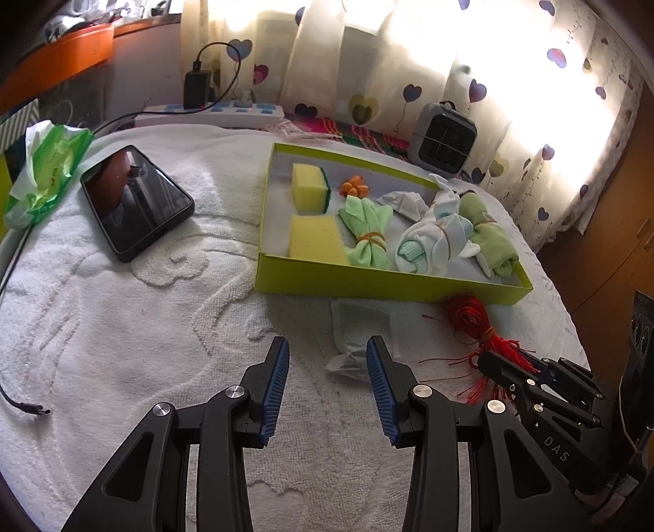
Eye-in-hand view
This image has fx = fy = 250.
Not the pixel distance, the real one: how far is the point at (507, 308) from the point at (334, 257)?
[A] 21.5 cm
[B] 44.6 cm
[A]
What's the z-distance of the point at (507, 308) from the camera?
[A] 22.6 cm
[B] 15.9 cm
[A]
Give the depth of the point at (166, 283) relative to the camera.
[A] 9.5 cm
[B] 14.2 cm
[B]
Ranking the point at (210, 470) and the point at (218, 236) by distance from the camera, which comes out farther?
[A] the point at (218, 236)
[B] the point at (210, 470)
[A]
distance from camera to the point at (319, 188)?
[A] 18.9 cm
[B] 9.3 cm
[C] 4.5 cm
[A]
What is the true 3D distance from the point at (477, 306) to the point at (319, 188)?
[A] 7.7 cm
[B] 31.0 cm
[C] 15.4 cm
[D] 62.4 cm
[C]
Range to the point at (334, 257)?
[A] 99.6 cm
[B] 14.9 cm
[C] 52.9 cm
[D] 28.1 cm
[B]
